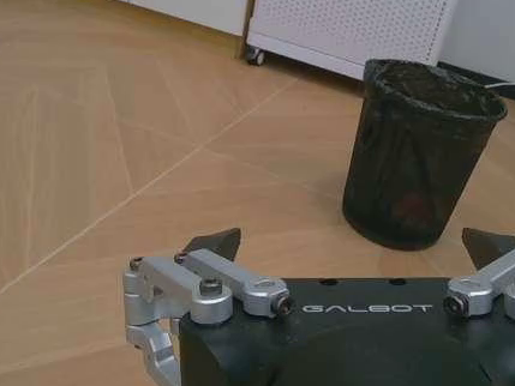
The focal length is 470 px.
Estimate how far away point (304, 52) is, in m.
1.394
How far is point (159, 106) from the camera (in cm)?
107.0
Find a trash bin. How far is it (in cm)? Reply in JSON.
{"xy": [429, 119], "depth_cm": 66.8}
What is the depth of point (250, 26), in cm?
142.2
